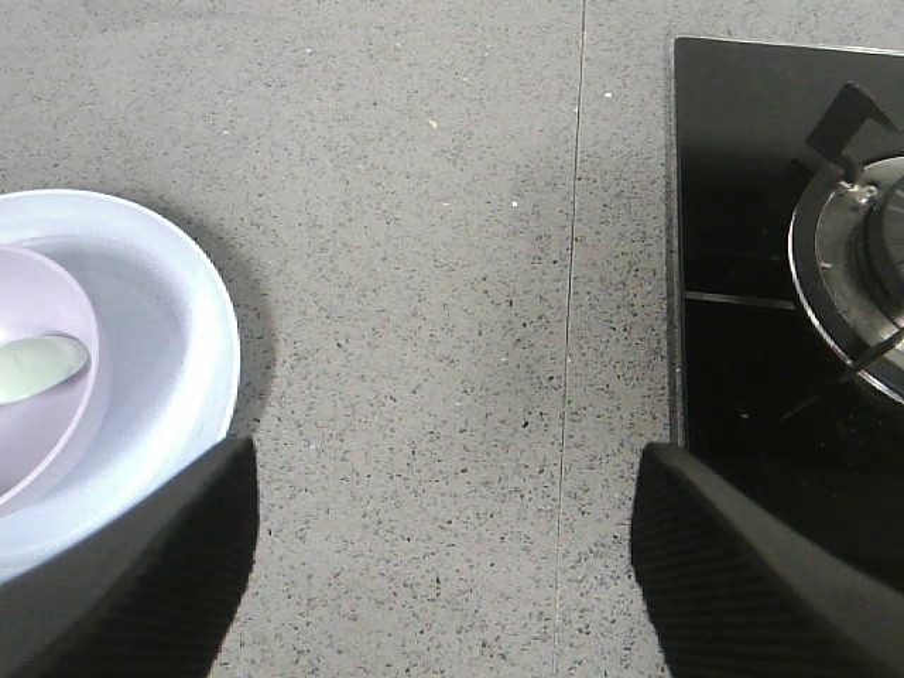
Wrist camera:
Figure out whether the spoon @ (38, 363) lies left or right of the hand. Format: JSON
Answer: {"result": "left"}
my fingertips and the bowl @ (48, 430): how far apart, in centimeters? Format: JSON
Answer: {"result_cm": 30.1}
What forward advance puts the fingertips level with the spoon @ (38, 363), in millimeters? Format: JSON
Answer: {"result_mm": 209}
